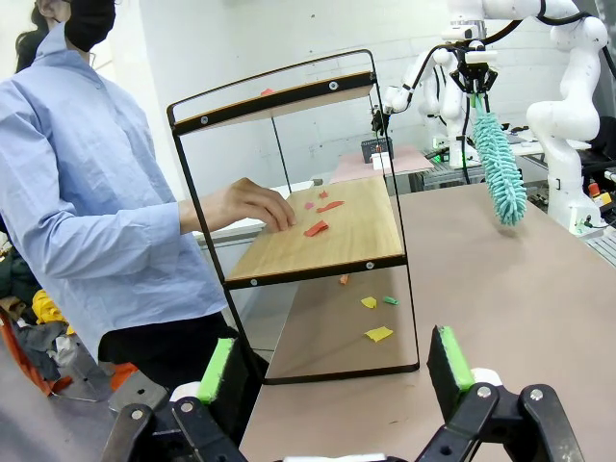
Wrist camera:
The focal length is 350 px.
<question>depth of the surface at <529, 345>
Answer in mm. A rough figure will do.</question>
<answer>Roughly 373 mm.</answer>
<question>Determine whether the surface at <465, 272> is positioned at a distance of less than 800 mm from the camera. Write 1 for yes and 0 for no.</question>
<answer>1</answer>
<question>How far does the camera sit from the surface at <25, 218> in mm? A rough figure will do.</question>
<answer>The camera is 377 mm from the surface at <25, 218>.</answer>
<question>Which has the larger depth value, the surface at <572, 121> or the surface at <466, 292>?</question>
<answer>The surface at <572, 121> is further.</answer>
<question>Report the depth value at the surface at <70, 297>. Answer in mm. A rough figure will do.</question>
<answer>Its depth is about 491 mm.</answer>
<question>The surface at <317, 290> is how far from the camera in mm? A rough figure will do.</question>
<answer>Depth: 656 mm.</answer>
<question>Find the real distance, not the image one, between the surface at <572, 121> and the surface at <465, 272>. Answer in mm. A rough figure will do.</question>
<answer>I get 573 mm.</answer>
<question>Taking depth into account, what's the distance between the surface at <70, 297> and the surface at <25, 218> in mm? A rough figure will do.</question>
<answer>About 173 mm apart.</answer>
